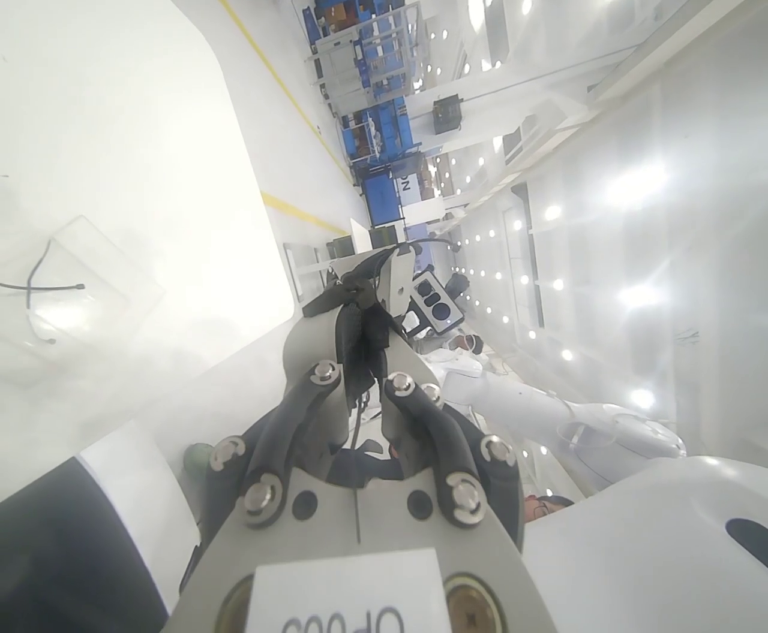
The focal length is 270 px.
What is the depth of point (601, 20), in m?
3.77
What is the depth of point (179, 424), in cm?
99.9
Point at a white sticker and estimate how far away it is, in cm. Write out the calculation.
Position in the image: (393, 592)
Edge pixels: (252, 591), (443, 591)
Size in the image = 443 - 252 = 191 px
Physical size ≈ 3.4 cm
Distance = focal length * physical size / size in the image = 270 * 3.4 / 191 = 4.8 cm
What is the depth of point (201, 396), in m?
1.11
